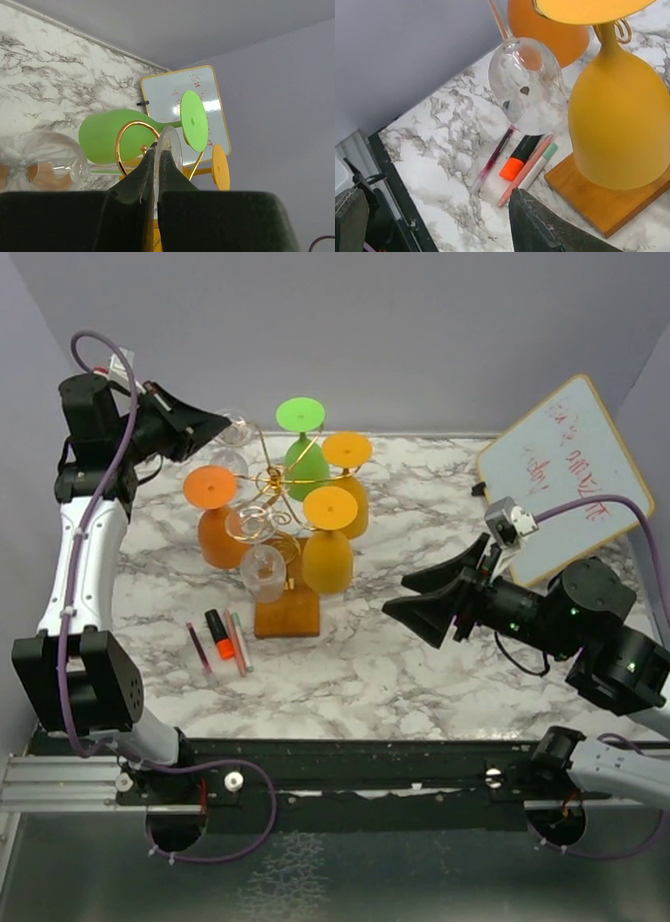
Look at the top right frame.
Can you estimate how far the spot at x=666, y=205 is from the spot at x=373, y=231 in cm? Number only.
41.5
In this picture, how far from the camera is the spot at x=373, y=231 in cm? Number only.
57.8
i need the depth for the spot at x=666, y=179
Give it in cm. Number only.
49.4
